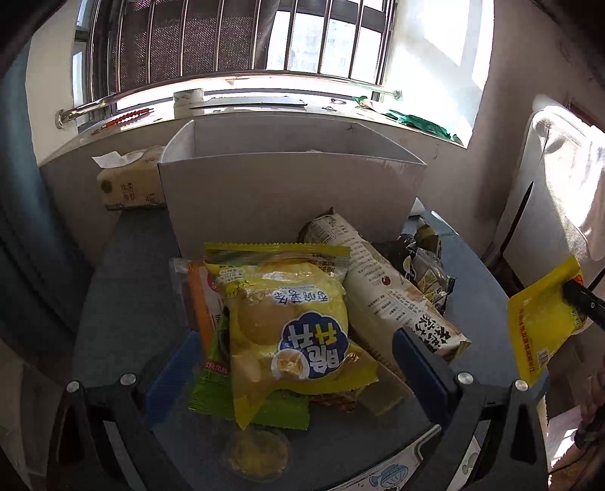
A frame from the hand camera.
### Less than 20 centimeters from the camera: is that where the point at (233,104) is?
A) No
B) Yes
A

### The point at (413,224) further away than the point at (122,274)?
A) Yes
B) No
A

### Depth check: which is nearer the camera, the point at (470,257) or the point at (396,290)?
A) the point at (470,257)
B) the point at (396,290)
B

### distance from camera to the point at (352,173)?
A) 95.2 centimeters
B) 21.5 centimeters
C) 35.3 centimeters
D) 57.9 centimeters
B

